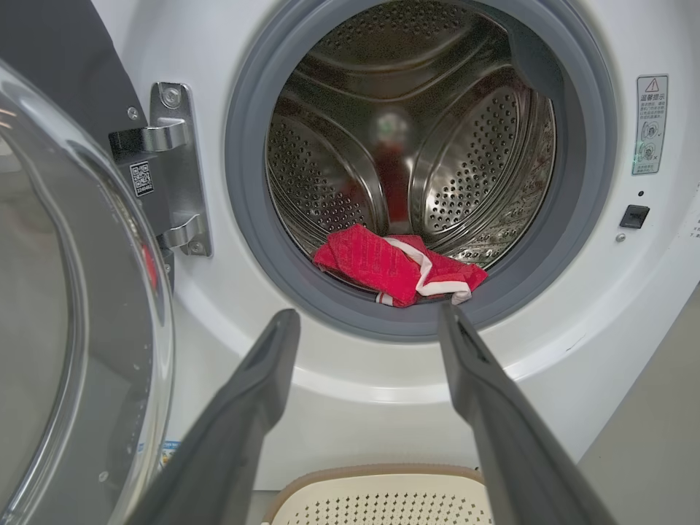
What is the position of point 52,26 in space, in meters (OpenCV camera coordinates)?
(-0.136, -0.107, 0.162)

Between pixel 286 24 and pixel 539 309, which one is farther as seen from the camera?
pixel 539 309

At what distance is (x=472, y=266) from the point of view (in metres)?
0.383

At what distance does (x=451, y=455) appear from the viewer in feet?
1.514

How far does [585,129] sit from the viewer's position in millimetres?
259

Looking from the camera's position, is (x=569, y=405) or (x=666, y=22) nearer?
(x=666, y=22)

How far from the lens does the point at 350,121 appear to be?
54.8cm

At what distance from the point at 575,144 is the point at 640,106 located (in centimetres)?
5.1

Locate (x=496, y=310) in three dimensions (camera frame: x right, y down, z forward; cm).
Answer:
(14.9, 5.0, 35.4)

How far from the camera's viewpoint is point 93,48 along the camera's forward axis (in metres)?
0.182

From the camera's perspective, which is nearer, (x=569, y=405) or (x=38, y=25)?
(x=38, y=25)

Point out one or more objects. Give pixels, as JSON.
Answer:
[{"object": "grey rubber ring", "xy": [252, 238]}]

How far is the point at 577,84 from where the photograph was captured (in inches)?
9.53

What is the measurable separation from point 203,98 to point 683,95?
1.175 ft

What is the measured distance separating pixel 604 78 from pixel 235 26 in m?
0.261

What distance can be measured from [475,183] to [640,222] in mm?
314

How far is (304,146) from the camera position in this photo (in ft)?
1.898

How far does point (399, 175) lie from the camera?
0.586 metres
